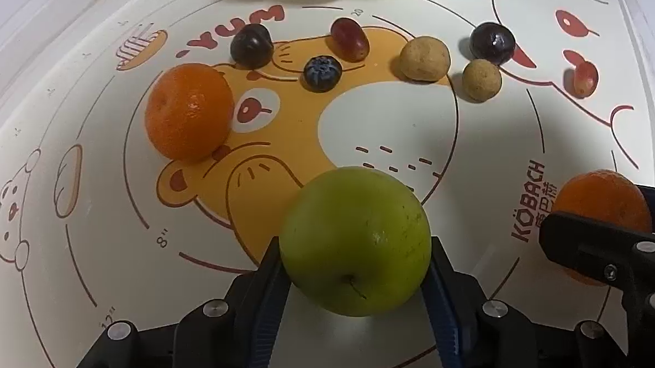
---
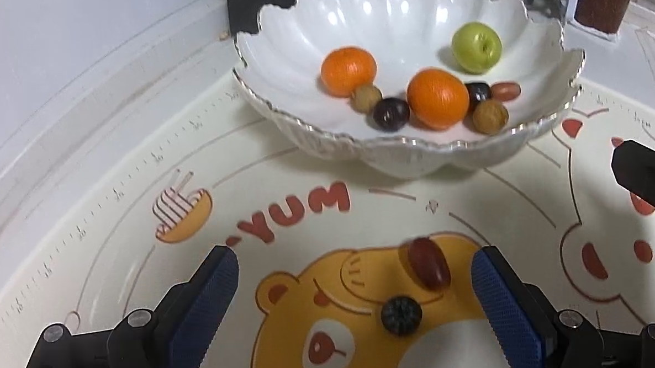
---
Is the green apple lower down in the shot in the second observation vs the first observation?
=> No.
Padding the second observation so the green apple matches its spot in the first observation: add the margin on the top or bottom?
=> Top.
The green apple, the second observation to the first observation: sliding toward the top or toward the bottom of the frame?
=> Toward the bottom.
